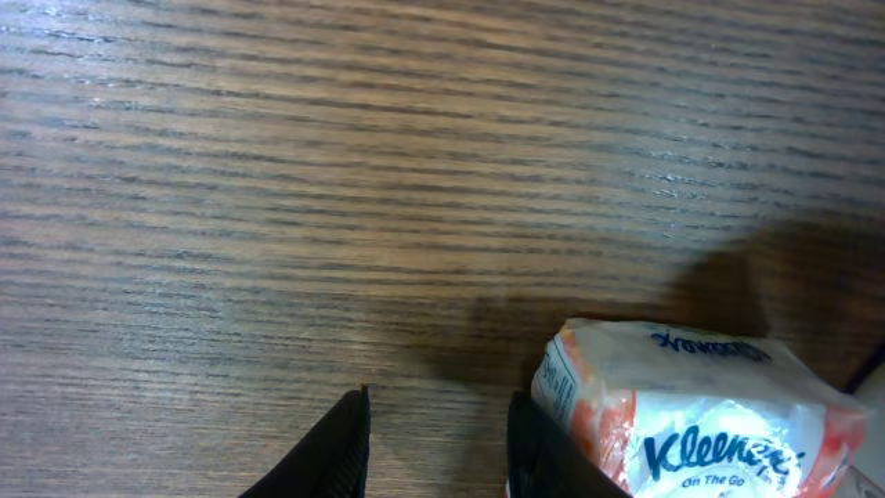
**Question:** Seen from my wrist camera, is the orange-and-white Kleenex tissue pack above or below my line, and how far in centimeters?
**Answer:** Up: 1.5 cm

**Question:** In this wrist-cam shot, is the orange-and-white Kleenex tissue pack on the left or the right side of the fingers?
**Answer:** Right

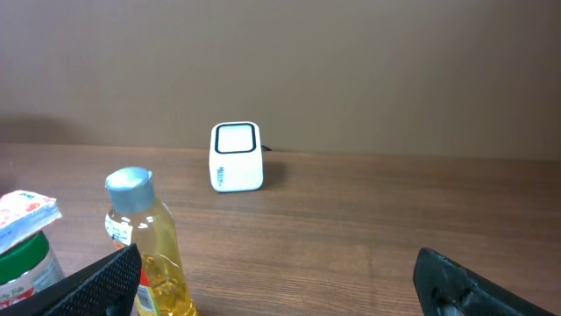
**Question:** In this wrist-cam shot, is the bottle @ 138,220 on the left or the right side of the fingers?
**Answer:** Left

